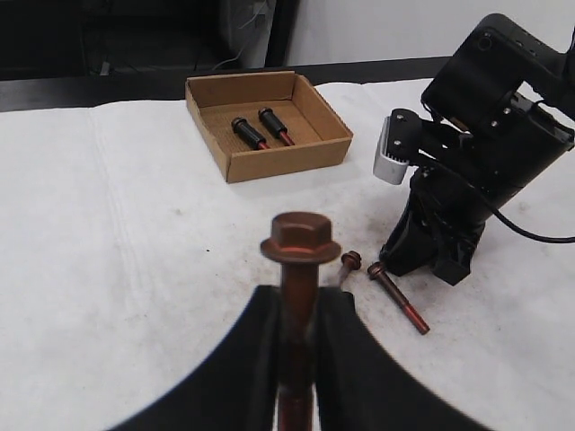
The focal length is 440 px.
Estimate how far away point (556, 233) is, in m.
0.528
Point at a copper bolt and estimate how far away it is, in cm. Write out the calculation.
Position in the image: (375, 271)
Opposite edges: (372, 265), (422, 334)
Size in the image = √((422 − 372)² + (334 − 265)²) = 85 px
True size ≈ 7.3 cm
Depth = focal length × true size ÷ size in the image = 440 × 7.3 ÷ 85 = 37.8 cm
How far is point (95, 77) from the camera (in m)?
0.574
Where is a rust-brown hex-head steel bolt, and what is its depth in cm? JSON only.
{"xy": [300, 244], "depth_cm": 10.5}
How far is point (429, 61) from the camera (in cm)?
79.2
